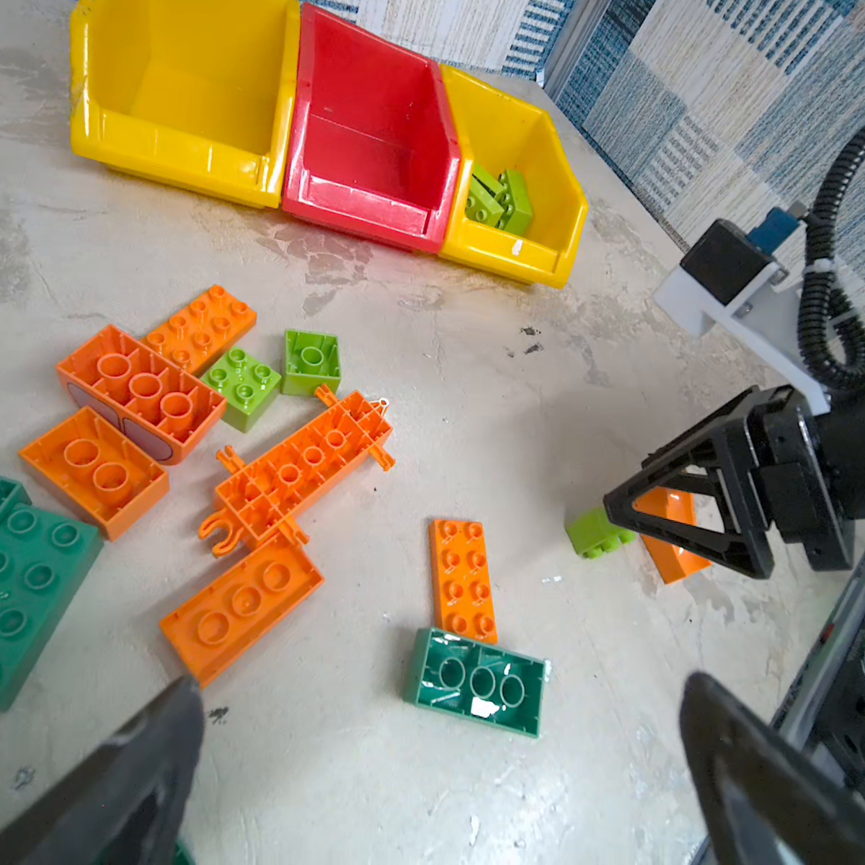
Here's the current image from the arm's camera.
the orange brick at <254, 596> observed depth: 22.2 cm
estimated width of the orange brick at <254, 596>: 3.2 cm
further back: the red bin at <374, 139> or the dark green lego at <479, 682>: The red bin
